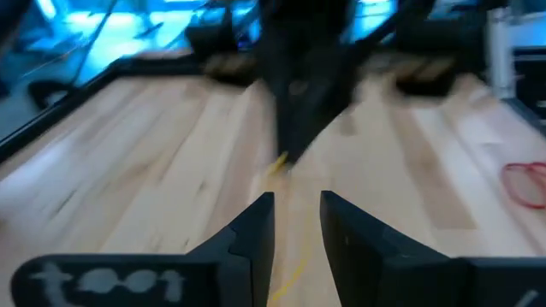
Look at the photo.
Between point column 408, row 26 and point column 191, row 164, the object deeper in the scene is point column 191, row 164.
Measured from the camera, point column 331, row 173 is 32.5 cm away.
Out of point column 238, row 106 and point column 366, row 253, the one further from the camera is point column 238, row 106.
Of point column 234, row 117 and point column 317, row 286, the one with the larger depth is point column 234, row 117.
